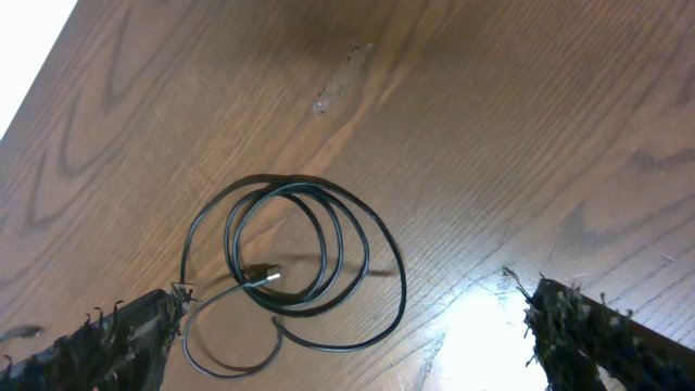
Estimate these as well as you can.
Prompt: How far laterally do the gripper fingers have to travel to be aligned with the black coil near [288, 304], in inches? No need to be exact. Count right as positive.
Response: -2

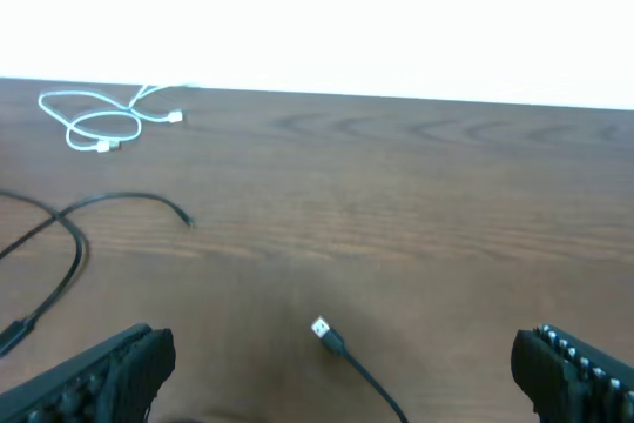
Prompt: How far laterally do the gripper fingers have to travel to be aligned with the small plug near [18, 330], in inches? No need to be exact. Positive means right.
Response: -11

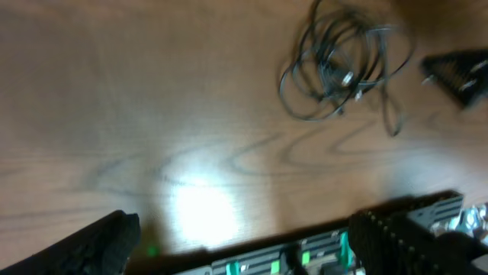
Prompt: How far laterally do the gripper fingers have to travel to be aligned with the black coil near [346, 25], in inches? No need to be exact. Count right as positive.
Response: 6

